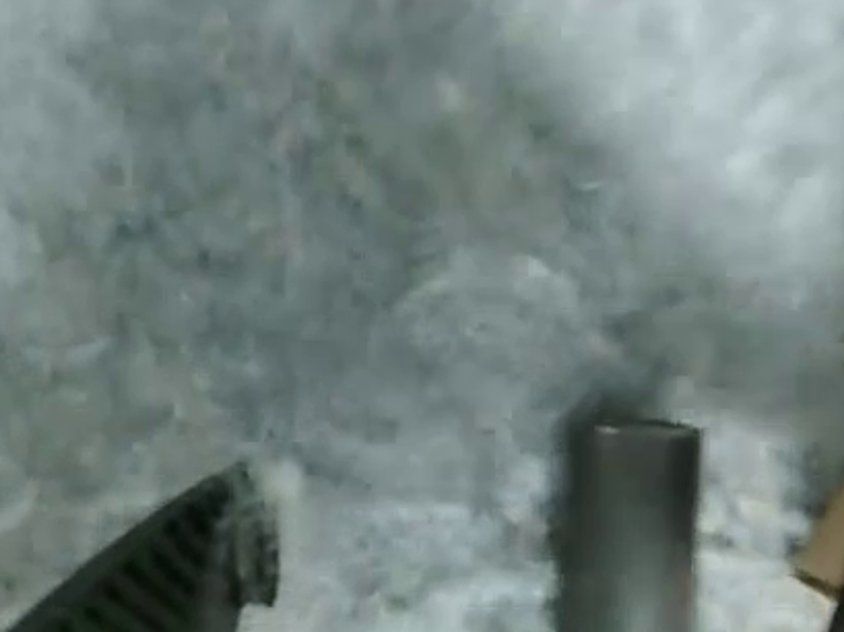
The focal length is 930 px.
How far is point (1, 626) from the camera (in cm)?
13.3
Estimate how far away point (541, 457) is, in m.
0.14
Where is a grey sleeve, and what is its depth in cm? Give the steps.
Location: (630, 546)
Endpoints: (553, 549), (693, 555)
Span in the image = sqrt((693 - 553)^2 + (555 - 549)^2) = 140 px
True span ≈ 2.0 cm
Distance = focal length * true span / span in the image = 930 * 2.0 / 140 = 13.3 cm
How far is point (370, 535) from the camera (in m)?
0.14
